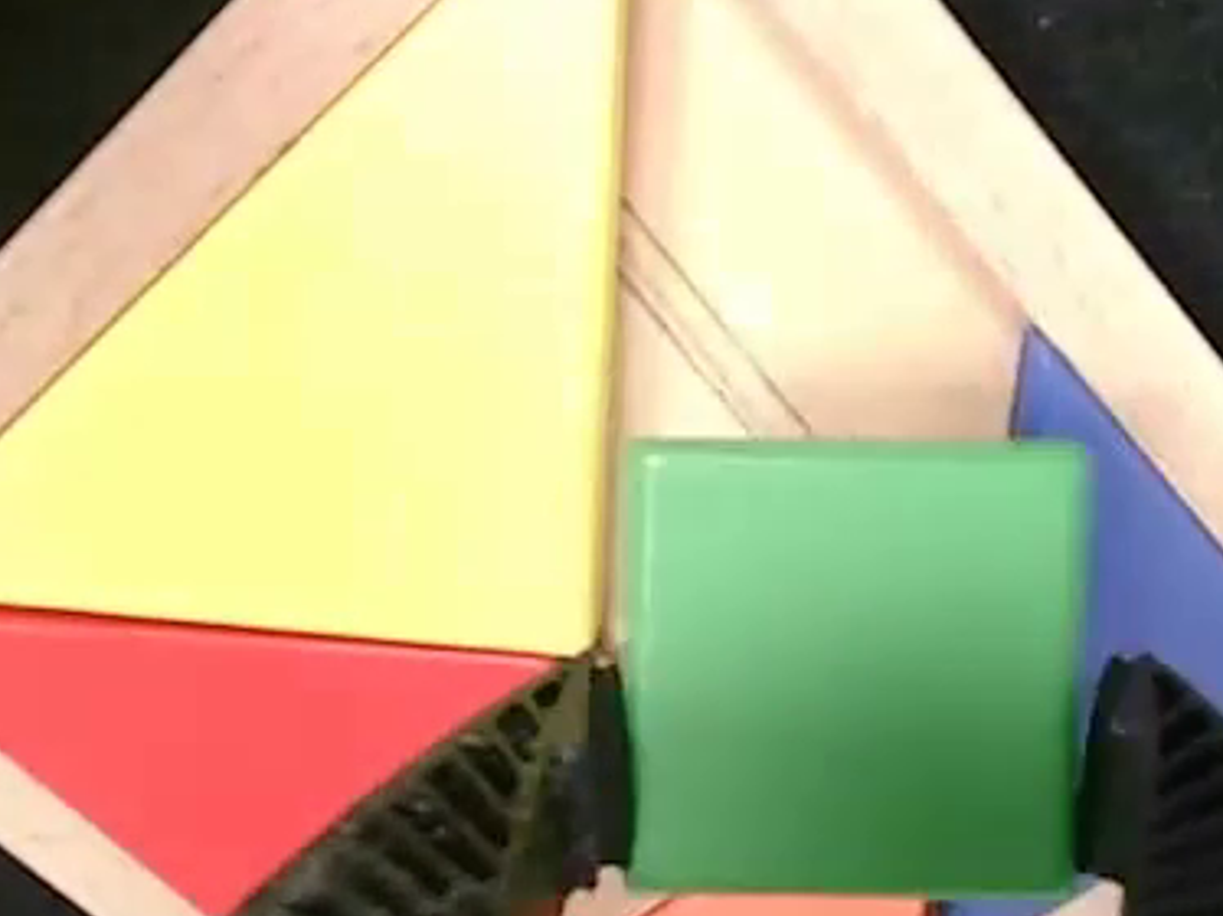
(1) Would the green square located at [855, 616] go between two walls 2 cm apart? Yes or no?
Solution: no
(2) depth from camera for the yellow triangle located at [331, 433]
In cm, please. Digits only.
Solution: 12.6
